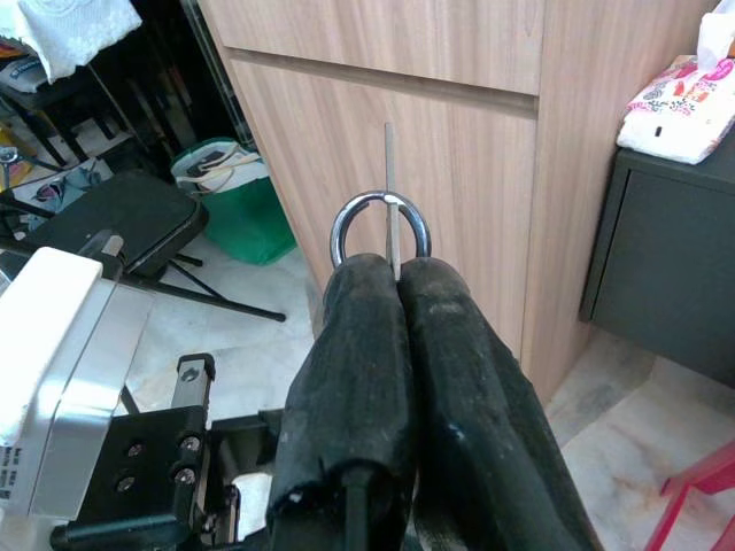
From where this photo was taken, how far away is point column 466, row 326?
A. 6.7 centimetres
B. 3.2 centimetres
A
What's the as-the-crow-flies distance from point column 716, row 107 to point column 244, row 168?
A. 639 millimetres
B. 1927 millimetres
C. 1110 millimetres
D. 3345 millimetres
C
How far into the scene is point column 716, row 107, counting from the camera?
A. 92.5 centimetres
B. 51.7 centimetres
B
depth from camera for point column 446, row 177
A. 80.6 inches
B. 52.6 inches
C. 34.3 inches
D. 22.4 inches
D
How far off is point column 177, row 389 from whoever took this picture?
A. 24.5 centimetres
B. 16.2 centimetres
B
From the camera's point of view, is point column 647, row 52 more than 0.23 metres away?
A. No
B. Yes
B
